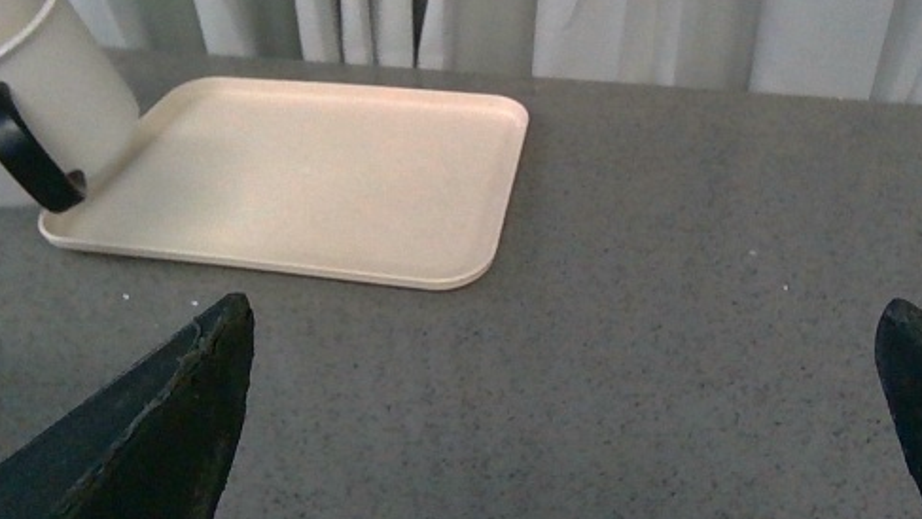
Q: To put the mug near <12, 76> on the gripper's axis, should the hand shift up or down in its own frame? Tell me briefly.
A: Move the gripper down.
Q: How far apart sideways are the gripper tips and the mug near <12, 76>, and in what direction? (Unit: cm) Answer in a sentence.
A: The side offset from the fingertips to the mug near <12, 76> works out to 26.3 cm left.
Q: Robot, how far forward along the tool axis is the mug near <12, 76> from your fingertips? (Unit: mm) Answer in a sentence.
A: Projected onto the approach axis, the distance from the fingertips to the mug near <12, 76> comes to 276 mm.
